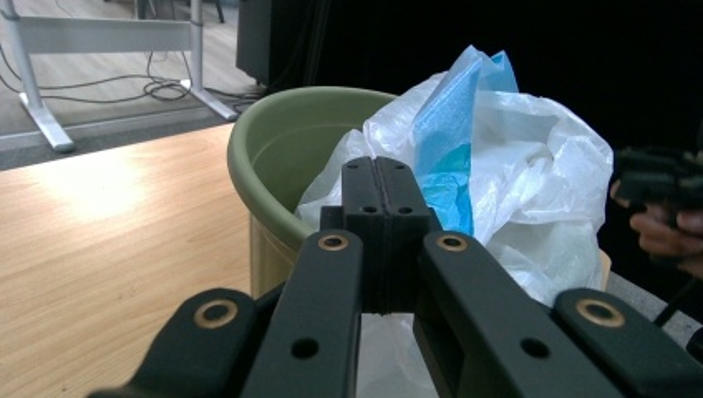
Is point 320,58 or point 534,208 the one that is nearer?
point 534,208

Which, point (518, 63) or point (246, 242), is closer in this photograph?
point (246, 242)

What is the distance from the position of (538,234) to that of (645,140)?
1.13 meters

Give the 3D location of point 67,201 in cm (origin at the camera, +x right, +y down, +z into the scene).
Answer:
(-31.0, 0.3, 38.9)

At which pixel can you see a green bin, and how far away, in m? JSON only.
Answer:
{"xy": [274, 150], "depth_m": 0.259}

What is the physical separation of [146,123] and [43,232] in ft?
5.15

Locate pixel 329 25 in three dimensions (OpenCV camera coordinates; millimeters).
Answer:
(-96, -742, 1534)

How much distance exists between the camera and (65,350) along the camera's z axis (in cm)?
27.0

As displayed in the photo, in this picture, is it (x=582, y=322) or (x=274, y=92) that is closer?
(x=582, y=322)

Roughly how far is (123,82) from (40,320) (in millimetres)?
2107

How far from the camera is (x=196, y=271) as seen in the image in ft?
1.17

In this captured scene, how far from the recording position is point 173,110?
1.86 meters

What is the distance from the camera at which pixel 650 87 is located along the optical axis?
3.106 feet

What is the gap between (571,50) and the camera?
104.2 cm

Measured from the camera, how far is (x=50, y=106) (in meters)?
1.62

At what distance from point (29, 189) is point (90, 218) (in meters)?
0.08

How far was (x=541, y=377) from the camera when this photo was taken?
46 mm

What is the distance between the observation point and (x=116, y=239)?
36.3 centimetres
